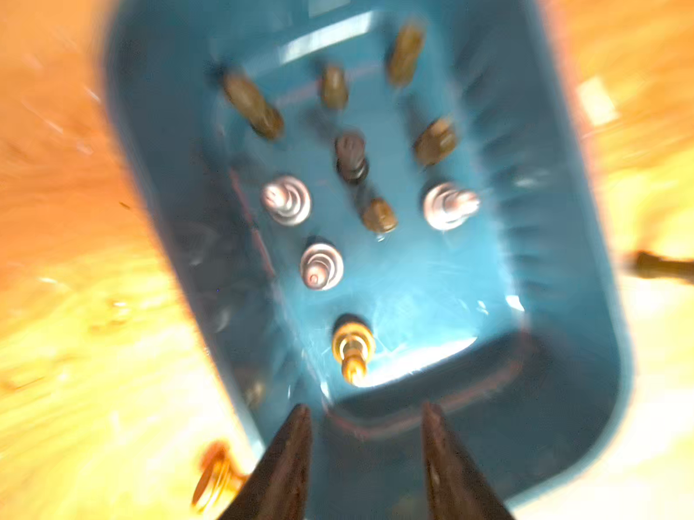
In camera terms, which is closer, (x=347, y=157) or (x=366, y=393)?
(x=347, y=157)

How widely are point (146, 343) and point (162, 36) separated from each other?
15.7 centimetres

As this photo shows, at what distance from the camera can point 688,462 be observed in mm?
203

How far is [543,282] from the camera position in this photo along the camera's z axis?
15.8 cm

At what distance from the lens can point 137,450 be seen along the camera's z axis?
0.195 m

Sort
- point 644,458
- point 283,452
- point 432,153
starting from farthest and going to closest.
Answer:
point 644,458 > point 432,153 > point 283,452

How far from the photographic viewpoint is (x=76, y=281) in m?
0.184

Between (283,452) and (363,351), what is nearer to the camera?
(283,452)

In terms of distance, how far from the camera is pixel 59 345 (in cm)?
18.8

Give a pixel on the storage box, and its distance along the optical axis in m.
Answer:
[541, 251], 0.152 m

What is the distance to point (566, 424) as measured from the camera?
14.2cm

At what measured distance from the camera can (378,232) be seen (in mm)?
167

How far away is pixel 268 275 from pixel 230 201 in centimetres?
4.5

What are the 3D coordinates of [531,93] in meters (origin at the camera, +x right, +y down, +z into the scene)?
(0.081, -0.068, 0.123)

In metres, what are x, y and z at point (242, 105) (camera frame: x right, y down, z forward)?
(-0.046, -0.065, 0.132)

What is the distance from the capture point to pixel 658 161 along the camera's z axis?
0.587 ft

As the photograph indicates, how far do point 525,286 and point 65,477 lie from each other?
0.307 meters
